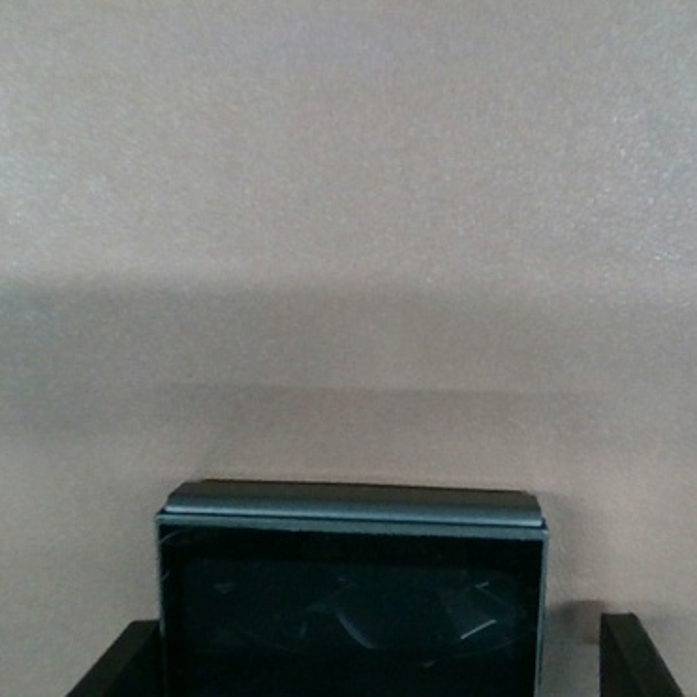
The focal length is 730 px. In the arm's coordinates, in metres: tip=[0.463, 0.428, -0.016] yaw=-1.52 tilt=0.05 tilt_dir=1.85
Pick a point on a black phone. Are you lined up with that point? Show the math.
Black phone: at (350, 645)
Spot straight below the gripper: (386, 630)
Offset right in the image ~ -0.003 m
Offset up in the image ~ 0.012 m (as if seen from straight overhead; perspective puts the point's pixel below the landing spot)
Image right, in the arm's axes = (cos(yaw), sin(yaw)) = (cos(-1.52), sin(-1.52)) = (0.051, -0.999)
Image up, in the arm's axes = (-sin(yaw), cos(yaw)) = (0.999, 0.051)
Move = offset right * image right + offset up * image up = -0.003 * (0.051, -0.999) + 0.012 * (0.999, 0.051) = (0.012, 0.004) m
Goal = tip + move = (0.463, 0.428) + (0.012, 0.004) = (0.475, 0.432) m
Distance to move = sqrt(0.012**2 + 0.004**2) = 0.013 m
Lined up (within 0.02 m)? 0.013 < 0.02, so yes
